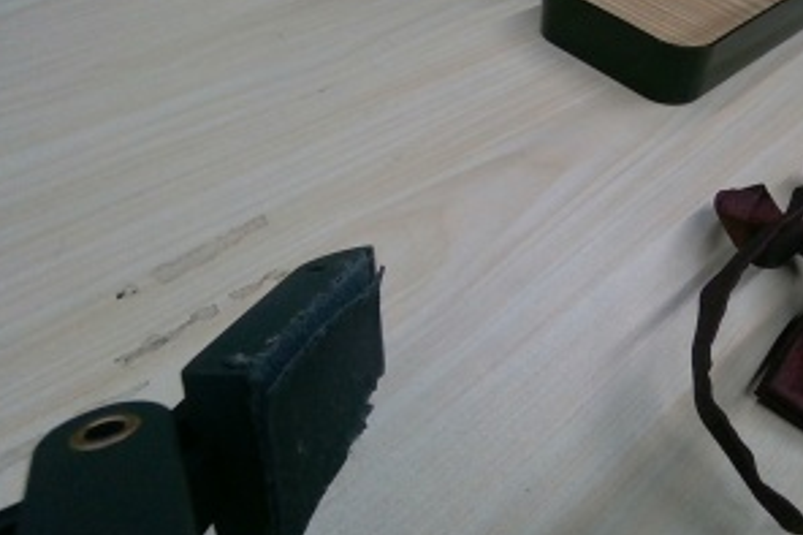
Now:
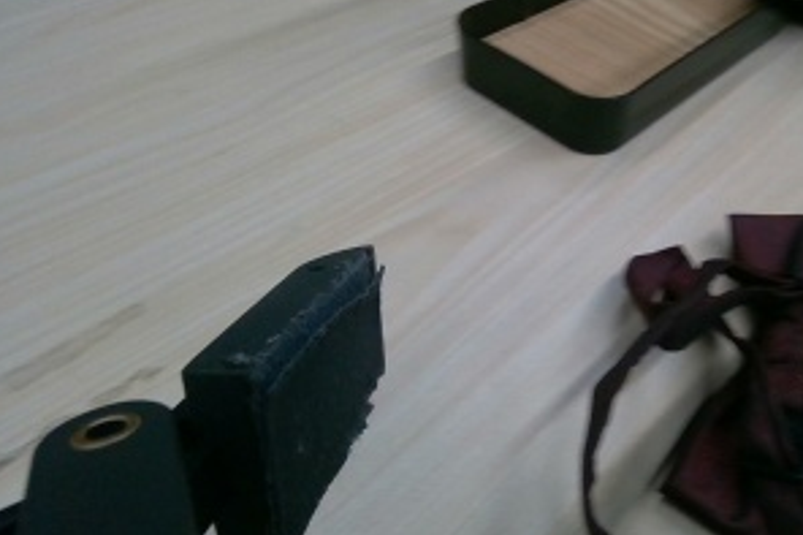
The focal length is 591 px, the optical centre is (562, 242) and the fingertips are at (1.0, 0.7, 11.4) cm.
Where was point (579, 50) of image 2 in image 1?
[657, 8]
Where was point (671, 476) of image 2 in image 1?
[765, 381]
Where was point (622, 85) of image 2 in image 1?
[697, 42]
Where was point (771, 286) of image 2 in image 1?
out of view
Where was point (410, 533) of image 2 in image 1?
[528, 419]
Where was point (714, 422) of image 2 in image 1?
out of view
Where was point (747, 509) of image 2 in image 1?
out of view
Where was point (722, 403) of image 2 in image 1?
out of view
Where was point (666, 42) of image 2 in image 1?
[736, 4]
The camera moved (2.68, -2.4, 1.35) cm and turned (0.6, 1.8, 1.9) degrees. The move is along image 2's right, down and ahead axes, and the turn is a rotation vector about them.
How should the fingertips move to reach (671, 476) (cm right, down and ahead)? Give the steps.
Match in image 1: (765, 381)
Lens distortion: small
Without the rotation = (765, 381) rotated by (-0.6, -1.8, -1.9) degrees = (749, 380)
Shift in y = 380 − 476 = -96 px
Pixels from centre = 380 − 242 = 138 px
Depth = (focal length × move down − pixels from centre × move ahead) / shift = (591 × (-2.4) − 138 × 1.35) / (-96) = (-1418.4 − 186.3) / (-96) = -1604.7 / (-96) = 16.7 cm
Right of the camera = (x − centre x) × depth / focal length = (671 − 562) × 16.7 / 591 = 3.1 cm
Down from the camera = (y − centre y) × depth / focal length = (476 − 242) × 16.7 / 591 = 6.6 cm
Offset = (right, down, depth) − fingertips = (3.1, 6.6, 16.7) − (1.0, 0.7, 11.4) = (2.1, 5.9, 5.3) cm
If I closed now, would that point be between the fingertips? no
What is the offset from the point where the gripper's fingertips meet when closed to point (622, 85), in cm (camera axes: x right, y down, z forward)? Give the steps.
Match in image 1: (697, 42)
Lens distortion: small
Without the rotation = (697, 42) rotated by (-0.6, -1.8, -1.9) degrees = (671, 46)
Shift in x = 671 − 622 = 49 px
Pixels from centre = 671 − 562 = 109 px
Depth = (focal length × move right − pixels from centre × move ahead) / shift = (591 × 2.68 − 109 × 1.35) / 49 = (1583.88 − 147.15) / 49 = 1436.73 / 49 = 29.3 cm
Right of the camera = (x − centre x) × depth / focal length = (622 − 562) × 29.3 / 591 = 3.0 cm
Down from the camera = (y − centre y) × depth / focal length = (85 − 242) × 29.3 / 591 = -7.8 cm
Offset = (right, down, depth) − fingertips = (3.0, -7.8, 29.3) − (1.0, 0.7, 11.4) = (2.0, -8.5, 17.9) cm
If I closed now, would that point be between the fingertips? no
